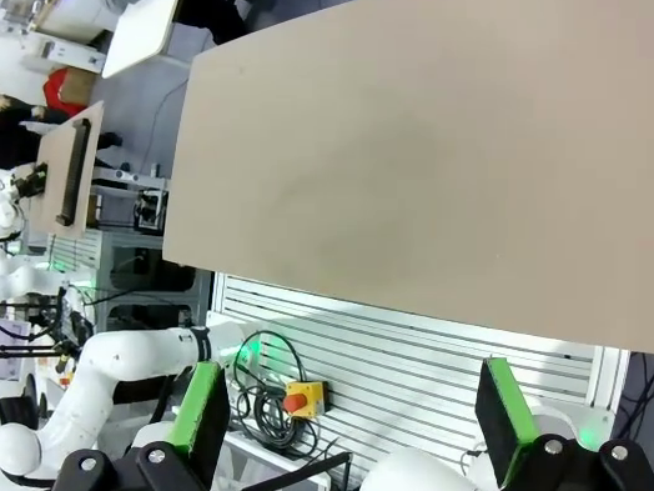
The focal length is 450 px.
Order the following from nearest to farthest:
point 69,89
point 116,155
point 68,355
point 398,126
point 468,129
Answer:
point 468,129
point 398,126
point 68,355
point 116,155
point 69,89

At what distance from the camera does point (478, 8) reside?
66.7 cm

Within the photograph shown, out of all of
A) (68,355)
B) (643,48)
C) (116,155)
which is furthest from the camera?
(116,155)

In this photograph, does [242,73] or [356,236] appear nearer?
[356,236]

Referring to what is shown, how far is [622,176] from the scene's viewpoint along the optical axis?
51.4 centimetres

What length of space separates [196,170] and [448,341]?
0.756 meters

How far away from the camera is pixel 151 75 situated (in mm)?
3531

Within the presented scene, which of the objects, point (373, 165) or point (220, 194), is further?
point (220, 194)

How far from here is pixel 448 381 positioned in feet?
2.623

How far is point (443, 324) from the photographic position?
819 mm

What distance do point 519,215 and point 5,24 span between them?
547.3cm

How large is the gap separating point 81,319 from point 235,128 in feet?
4.919

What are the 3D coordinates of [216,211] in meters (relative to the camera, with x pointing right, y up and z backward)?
(-0.265, 0.081, -1.067)

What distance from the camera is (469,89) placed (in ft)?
2.203

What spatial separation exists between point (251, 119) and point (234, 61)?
20.4 centimetres

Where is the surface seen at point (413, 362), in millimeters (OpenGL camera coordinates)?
(168, -228, -852)

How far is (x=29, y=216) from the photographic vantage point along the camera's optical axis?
2.429 m

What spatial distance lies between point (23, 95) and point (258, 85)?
15.558ft

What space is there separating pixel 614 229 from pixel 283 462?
85.1cm

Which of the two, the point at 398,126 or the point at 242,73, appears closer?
the point at 398,126

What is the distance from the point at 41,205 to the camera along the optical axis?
222.4 cm

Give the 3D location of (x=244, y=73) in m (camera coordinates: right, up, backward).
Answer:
(-0.206, 0.423, -1.052)

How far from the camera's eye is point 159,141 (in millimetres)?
3265
